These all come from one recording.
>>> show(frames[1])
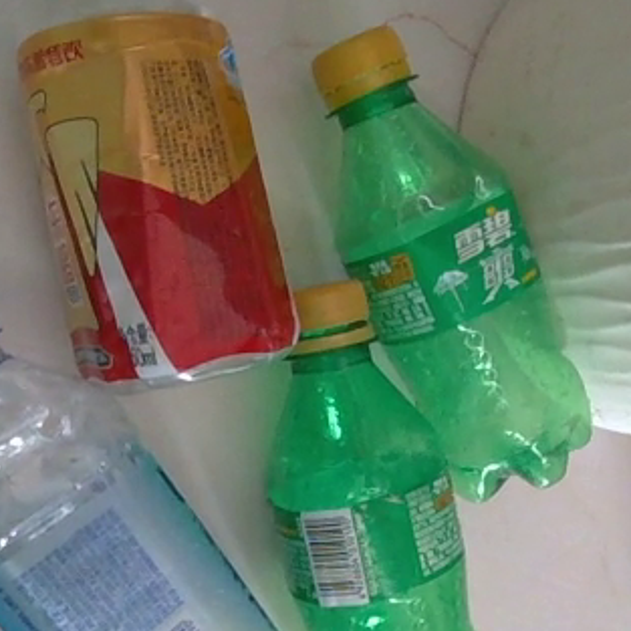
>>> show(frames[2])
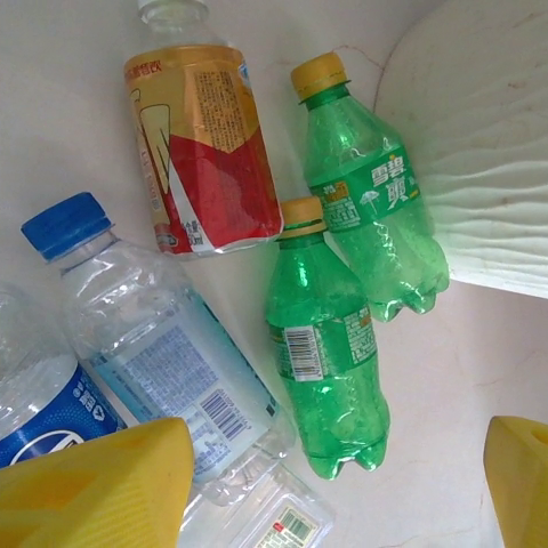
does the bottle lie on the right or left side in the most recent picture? Right
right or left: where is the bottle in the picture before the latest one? Right
